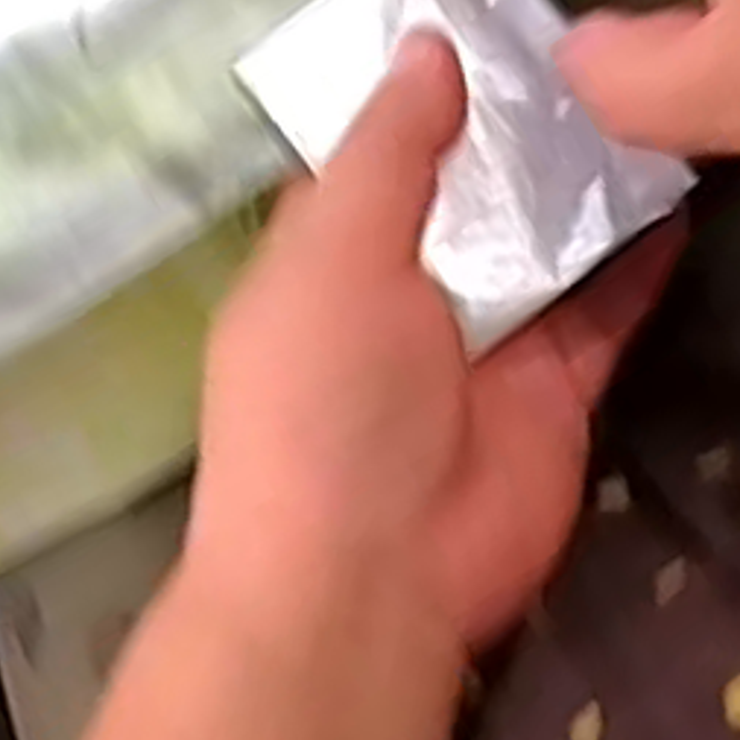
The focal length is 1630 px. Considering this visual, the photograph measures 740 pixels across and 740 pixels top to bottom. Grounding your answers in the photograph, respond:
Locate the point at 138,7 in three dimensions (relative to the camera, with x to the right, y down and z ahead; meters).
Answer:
(-0.053, -0.082, 0.368)

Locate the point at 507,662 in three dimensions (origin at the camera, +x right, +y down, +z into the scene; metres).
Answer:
(0.028, 0.059, 0.334)

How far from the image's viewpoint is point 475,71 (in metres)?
0.36

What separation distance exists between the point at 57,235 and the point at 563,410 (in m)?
0.12

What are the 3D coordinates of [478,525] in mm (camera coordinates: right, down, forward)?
(22, 31, 334)

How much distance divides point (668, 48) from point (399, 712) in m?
0.14

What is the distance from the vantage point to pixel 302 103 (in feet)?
1.18

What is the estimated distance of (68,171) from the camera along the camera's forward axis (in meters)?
0.37

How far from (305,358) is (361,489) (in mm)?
27

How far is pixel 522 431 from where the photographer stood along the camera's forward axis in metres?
0.36

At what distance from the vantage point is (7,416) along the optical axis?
0.45 m

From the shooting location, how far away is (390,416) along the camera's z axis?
1.052 ft

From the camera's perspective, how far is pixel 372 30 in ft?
1.18

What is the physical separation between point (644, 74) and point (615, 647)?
4.24 inches

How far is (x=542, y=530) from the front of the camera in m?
0.35

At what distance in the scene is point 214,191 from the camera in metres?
0.36

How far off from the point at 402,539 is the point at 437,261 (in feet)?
0.22
